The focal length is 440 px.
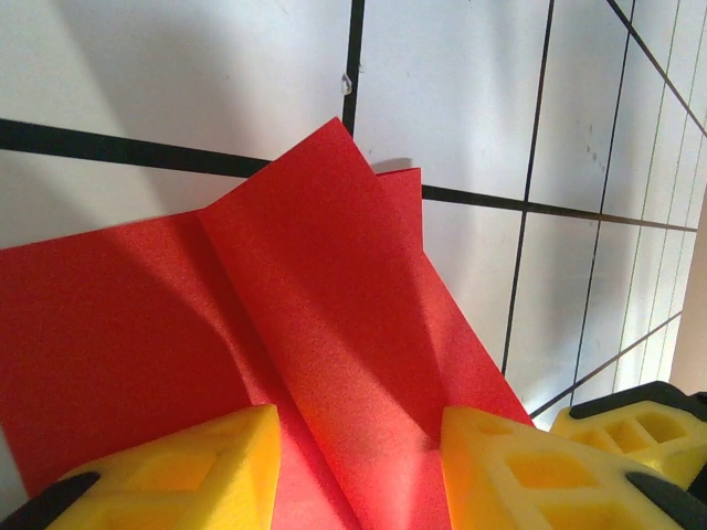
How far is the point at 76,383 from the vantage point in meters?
0.067

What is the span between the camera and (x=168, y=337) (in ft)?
0.248

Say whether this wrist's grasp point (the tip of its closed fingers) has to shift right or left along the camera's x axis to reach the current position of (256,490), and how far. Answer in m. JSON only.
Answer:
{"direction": "left", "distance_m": 0.018}

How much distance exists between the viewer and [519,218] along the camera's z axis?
17.0cm

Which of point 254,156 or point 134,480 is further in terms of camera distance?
point 254,156

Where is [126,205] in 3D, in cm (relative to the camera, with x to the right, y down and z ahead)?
(-3.6, -1.0, 6.9)

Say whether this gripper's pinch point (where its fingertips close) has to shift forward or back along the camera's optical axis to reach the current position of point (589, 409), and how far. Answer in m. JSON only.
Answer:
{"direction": "forward", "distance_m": 0.052}

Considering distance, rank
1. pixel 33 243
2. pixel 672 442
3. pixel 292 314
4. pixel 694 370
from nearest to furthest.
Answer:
pixel 33 243, pixel 292 314, pixel 672 442, pixel 694 370

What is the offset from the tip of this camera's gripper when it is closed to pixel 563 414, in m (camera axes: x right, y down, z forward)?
(0.070, 0.015, 0.052)

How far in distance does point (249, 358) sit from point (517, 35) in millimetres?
138

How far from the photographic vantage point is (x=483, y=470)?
0.066m

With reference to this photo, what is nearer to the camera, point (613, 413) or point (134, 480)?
point (134, 480)

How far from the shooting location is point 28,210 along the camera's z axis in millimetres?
60

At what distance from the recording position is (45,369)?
6.4 centimetres

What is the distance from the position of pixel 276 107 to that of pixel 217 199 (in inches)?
0.87

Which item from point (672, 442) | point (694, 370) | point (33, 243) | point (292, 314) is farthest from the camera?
point (694, 370)

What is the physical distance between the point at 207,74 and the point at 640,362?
443 millimetres

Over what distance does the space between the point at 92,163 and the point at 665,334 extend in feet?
1.835

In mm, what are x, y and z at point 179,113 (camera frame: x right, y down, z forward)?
(-29, -26, 73)

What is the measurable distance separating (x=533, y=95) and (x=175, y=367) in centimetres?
15.4

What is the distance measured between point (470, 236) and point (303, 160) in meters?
0.081

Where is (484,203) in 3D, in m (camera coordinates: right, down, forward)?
(0.045, -0.022, 0.149)

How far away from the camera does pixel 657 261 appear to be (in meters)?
0.378

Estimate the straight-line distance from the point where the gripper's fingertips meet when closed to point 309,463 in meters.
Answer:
0.016

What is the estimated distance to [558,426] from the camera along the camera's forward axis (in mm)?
142

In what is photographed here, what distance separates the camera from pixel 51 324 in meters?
0.064

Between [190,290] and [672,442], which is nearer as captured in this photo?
[190,290]
